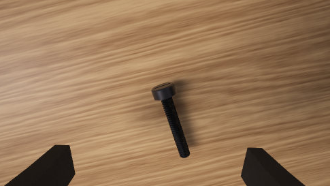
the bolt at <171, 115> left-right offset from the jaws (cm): right: 1.0
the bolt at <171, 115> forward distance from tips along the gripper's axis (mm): 40
